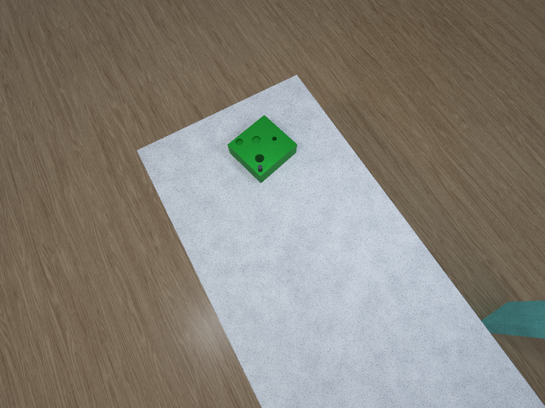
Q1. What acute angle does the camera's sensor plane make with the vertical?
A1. Around 71°

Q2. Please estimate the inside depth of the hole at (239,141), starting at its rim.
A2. Around 1.3 cm

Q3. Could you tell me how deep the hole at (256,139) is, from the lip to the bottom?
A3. Around 1.1 cm

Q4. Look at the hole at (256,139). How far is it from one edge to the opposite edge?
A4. Around 2.9 cm

